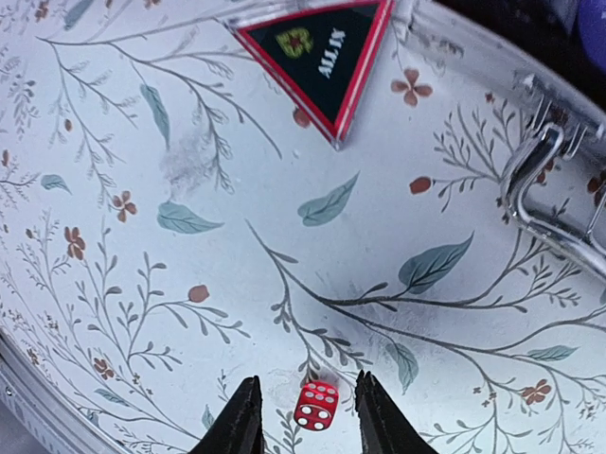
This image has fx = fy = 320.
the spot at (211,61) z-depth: 0.117 metres
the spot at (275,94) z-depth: 0.115 metres
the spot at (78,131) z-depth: 0.135 metres
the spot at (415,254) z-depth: 0.113 metres
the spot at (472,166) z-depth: 0.105 metres
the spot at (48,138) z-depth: 0.140 metres
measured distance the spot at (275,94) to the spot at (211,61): 0.032 metres
